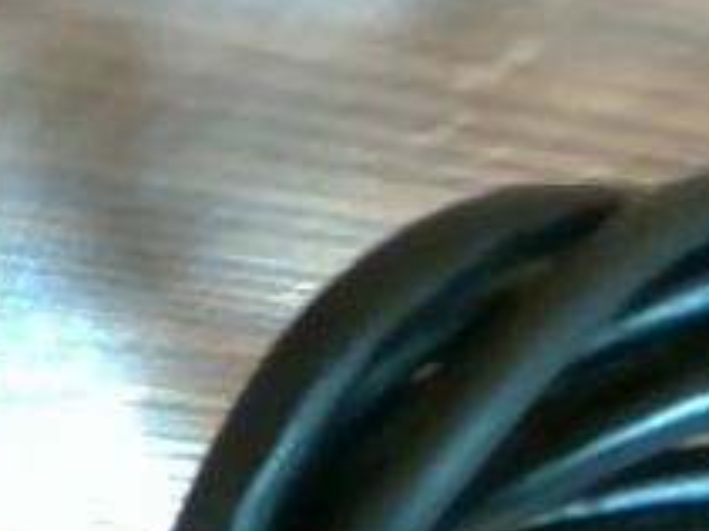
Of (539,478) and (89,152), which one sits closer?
(539,478)

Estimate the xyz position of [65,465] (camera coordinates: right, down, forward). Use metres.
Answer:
(-0.040, 0.028, 0.147)

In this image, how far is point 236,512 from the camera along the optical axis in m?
0.079

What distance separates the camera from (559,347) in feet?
0.279

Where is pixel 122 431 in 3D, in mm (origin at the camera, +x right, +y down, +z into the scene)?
(-32, 23, 147)

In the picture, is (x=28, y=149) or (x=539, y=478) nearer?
(x=539, y=478)

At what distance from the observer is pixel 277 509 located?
0.261ft

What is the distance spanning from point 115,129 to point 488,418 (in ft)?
0.218

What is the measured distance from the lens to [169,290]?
0.140 meters

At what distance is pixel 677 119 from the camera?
0.149 m

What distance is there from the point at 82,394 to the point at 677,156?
0.084m

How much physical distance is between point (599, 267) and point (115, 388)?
77 mm

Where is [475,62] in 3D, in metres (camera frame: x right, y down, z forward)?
(0.014, -0.024, 0.138)

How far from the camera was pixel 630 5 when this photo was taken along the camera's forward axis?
0.141 metres

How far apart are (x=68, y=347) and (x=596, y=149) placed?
0.073 meters

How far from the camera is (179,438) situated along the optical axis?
0.491 feet

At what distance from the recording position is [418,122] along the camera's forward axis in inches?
5.49

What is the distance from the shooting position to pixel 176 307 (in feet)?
0.463

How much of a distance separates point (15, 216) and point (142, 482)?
0.144 ft
